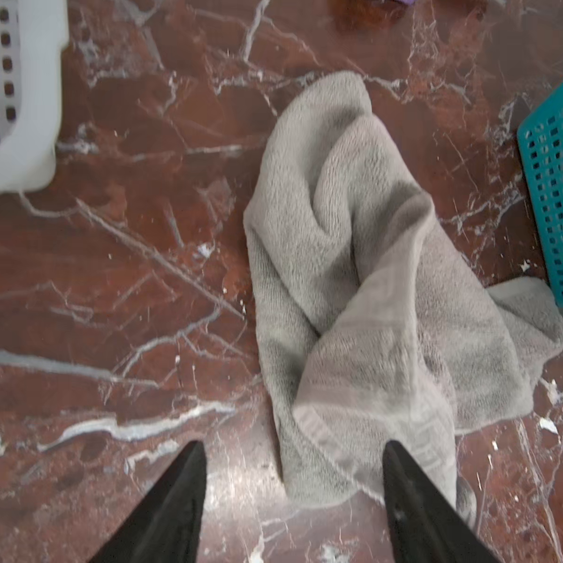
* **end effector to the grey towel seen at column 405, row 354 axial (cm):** 9
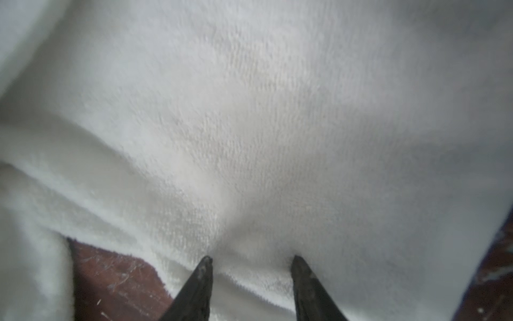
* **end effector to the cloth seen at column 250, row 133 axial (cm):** 2
